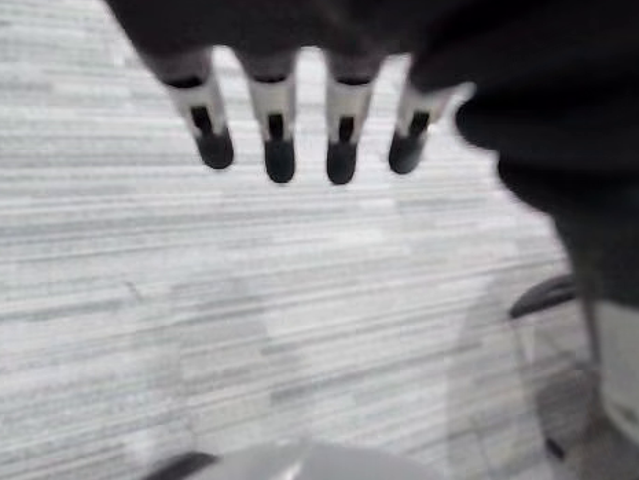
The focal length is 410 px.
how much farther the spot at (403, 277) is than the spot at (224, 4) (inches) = 20.1
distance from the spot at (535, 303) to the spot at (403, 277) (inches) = 8.3
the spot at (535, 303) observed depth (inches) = 24.0
